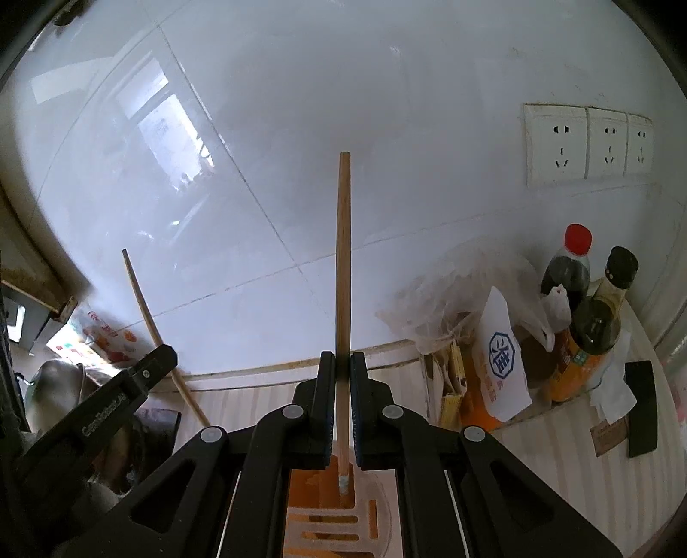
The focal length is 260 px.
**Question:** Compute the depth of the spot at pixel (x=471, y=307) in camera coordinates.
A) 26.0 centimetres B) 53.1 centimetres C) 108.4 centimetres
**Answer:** A) 26.0 centimetres

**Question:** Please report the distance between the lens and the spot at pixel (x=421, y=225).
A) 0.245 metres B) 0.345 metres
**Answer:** A) 0.245 metres

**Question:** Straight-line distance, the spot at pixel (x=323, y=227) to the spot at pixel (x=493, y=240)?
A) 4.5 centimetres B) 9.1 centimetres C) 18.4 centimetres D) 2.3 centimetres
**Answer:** C) 18.4 centimetres

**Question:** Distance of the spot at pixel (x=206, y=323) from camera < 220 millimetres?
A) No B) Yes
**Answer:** A) No

